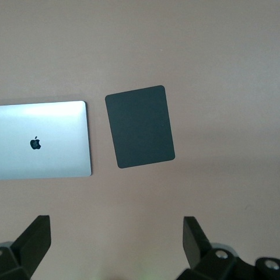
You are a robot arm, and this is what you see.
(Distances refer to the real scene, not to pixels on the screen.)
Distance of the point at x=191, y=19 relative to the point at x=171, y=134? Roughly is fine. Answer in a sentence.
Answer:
The point at x=191, y=19 lies at a distance from the point at x=171, y=134 of about 12 in.
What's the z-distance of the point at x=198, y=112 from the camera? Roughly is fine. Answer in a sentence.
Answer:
Judging by eye, the point at x=198, y=112 is 25 in from the camera.
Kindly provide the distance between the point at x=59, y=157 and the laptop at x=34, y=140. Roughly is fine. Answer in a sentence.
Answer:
The direct distance between the point at x=59, y=157 and the laptop at x=34, y=140 works out to 3 in.
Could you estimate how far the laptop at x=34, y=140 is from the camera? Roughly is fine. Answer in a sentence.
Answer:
From the lens, the laptop at x=34, y=140 is about 24 in away.
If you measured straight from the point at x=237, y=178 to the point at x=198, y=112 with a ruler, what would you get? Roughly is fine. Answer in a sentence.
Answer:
The point at x=237, y=178 and the point at x=198, y=112 are 9 in apart.
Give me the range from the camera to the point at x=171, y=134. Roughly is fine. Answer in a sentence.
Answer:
The image puts the point at x=171, y=134 at a depth of 25 in.
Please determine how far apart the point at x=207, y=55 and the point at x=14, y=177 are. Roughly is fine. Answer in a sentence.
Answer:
A straight line from the point at x=207, y=55 to the point at x=14, y=177 would be 25 in long.
